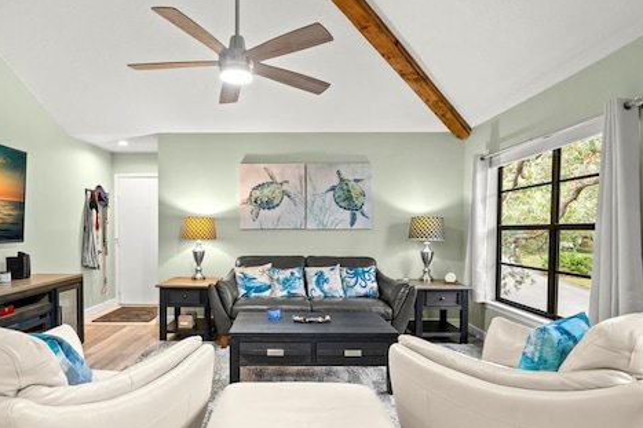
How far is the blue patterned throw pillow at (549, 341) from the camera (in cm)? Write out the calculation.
Edges: (579, 312), (534, 371)
Physical span ≈ 30.8 cm
Apparent span = √((579 − 534)² + (371 − 312)²) = 74 px
Focal length ≈ 410 px
Depth = focal length × physical span / apparent span = 410 × 30.8 / 74 = 170.6 cm
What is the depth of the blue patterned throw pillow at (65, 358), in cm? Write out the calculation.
Edges: (46, 332), (83, 383)
Physical span ≈ 23.9 cm
Apparent span = √((83 − 46)² + (383 − 332)²) = 63 px
Depth = focal length × physical span / apparent span = 410 × 23.9 / 63 = 155.5 cm
